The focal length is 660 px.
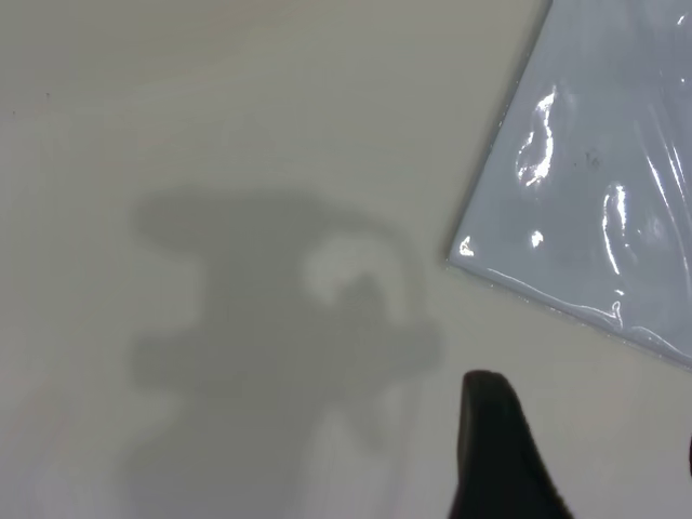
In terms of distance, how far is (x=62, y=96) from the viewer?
1.103 ft

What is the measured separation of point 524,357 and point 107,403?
225mm

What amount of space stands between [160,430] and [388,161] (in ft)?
0.61

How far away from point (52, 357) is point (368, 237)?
173 mm

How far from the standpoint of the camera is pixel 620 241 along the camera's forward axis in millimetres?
379

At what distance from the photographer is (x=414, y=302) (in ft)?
1.20

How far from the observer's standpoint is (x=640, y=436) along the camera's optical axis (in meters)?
0.38

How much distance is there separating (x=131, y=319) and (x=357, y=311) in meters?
0.12

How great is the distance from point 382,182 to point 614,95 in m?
0.14

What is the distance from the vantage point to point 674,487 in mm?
388

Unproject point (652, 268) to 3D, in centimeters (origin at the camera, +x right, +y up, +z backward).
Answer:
(17.1, -0.1, -38.2)

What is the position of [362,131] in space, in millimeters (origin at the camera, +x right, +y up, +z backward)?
(5, 74, -359)

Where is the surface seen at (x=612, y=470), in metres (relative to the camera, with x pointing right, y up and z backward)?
(0.148, -0.117, -0.382)

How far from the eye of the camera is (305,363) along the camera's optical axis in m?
0.36

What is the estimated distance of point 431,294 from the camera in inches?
14.39

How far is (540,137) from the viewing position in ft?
1.22

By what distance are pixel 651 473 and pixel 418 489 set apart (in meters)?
0.14

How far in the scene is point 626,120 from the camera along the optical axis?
37.7 centimetres
